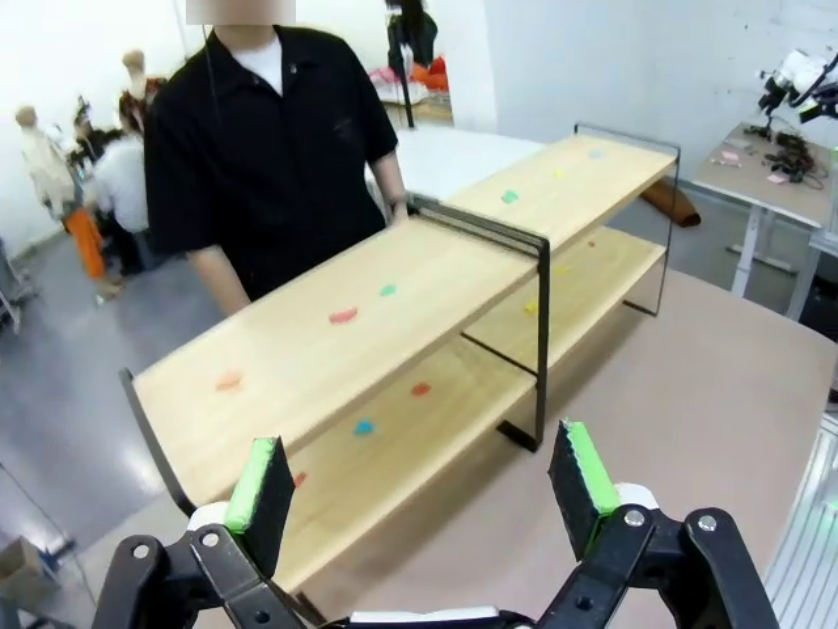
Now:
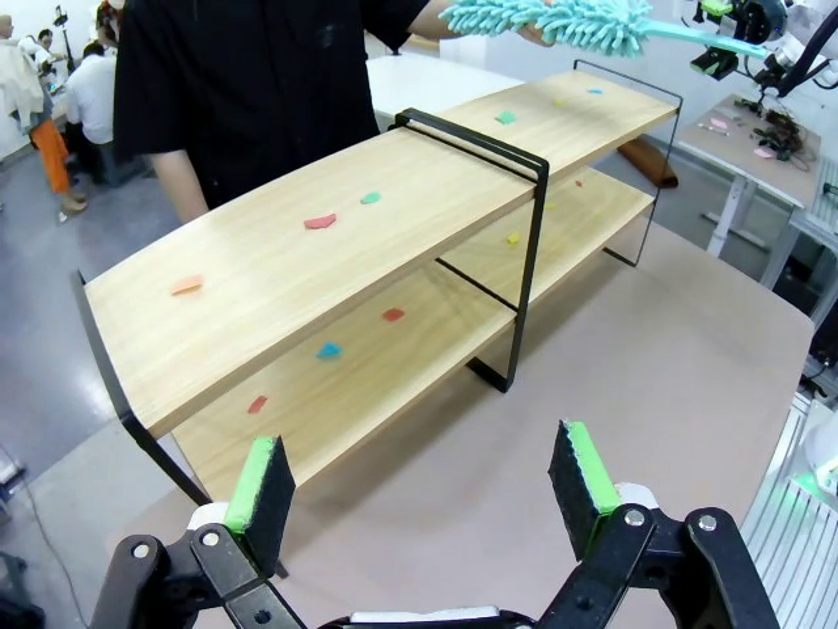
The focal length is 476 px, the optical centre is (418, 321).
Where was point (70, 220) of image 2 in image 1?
[107, 303]
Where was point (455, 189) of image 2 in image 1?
[463, 273]
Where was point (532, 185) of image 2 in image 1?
[535, 262]
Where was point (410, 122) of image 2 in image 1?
[421, 210]
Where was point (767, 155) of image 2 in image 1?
[780, 179]
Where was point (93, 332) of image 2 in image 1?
[146, 423]
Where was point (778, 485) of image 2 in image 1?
[813, 511]
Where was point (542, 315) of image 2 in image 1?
[567, 374]
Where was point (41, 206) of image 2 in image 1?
[78, 290]
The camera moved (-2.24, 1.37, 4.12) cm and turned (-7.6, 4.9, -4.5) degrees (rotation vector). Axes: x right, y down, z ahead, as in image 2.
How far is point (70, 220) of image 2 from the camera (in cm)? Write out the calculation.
Match in image 1: (107, 303)
Lens distortion: too large to triangulate
Depth ≈ 261.0 cm
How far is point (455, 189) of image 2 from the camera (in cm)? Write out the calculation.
Match in image 1: (463, 273)
Lens distortion: small
Without the rotation = (463, 273) rotated by (7.6, -4.9, 4.5) degrees = (429, 211)
Disparity in x = 429 − 455 = -26 px
Pixels from centre = 429 − 418 = 11 px
Depth = (focal length × move right − pixels from centre × move ahead) ÷ disparity = (476 × (-2.24) − 11 × 4.12) ÷ (-26) = (-1066.24 − 45.32) ÷ (-26) = -1111.56 ÷ (-26) = 42.8 cm
